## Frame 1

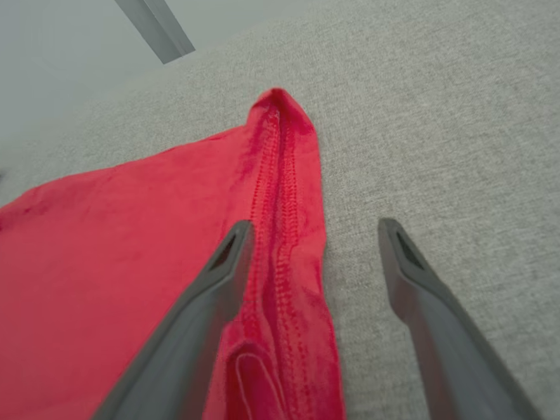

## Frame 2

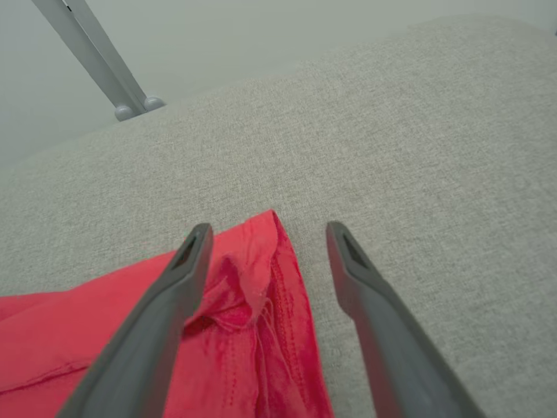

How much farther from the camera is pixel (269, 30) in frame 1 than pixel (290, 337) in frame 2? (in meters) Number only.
0.125
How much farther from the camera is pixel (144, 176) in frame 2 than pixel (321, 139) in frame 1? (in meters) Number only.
0.081
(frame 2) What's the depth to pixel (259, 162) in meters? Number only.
0.219
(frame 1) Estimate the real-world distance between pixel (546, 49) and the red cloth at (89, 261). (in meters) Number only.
0.248
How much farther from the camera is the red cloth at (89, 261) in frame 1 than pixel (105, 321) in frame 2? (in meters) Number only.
0.022
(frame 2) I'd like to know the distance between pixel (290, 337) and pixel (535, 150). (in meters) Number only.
0.191
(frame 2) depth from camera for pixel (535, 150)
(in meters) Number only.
0.186
